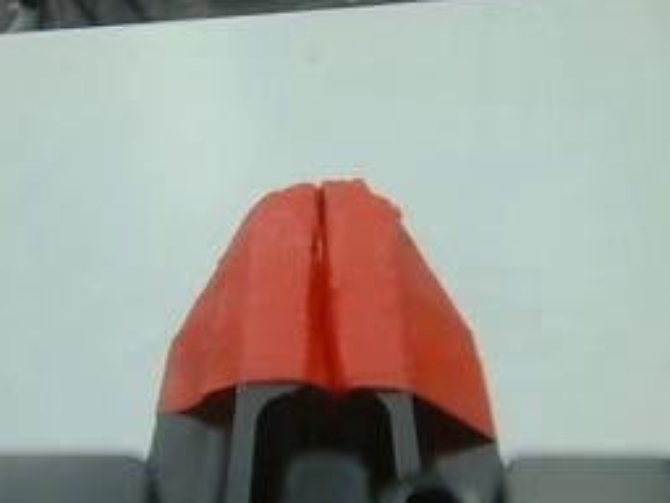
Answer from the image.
**Question:** I'd like to know which is nearer the camera: the surface at (244, 90) or the surface at (35, 74).
a) the surface at (244, 90) b) the surface at (35, 74)
**Answer:** a) the surface at (244, 90)

**Question:** If you measured straight from the surface at (244, 90) to the surface at (629, 229) with a ruler, what would you get?
a) 0.187m b) 0.266m c) 0.131m d) 0.379m
**Answer:** b) 0.266m

**Question:** Which is further into the scene, the surface at (37, 391) or the surface at (111, 119)?
a) the surface at (37, 391) b) the surface at (111, 119)
**Answer:** b) the surface at (111, 119)

**Question:** Q: distance between the surface at (37, 391) and the surface at (77, 323)?
a) 0.018m b) 0.037m
**Answer:** b) 0.037m

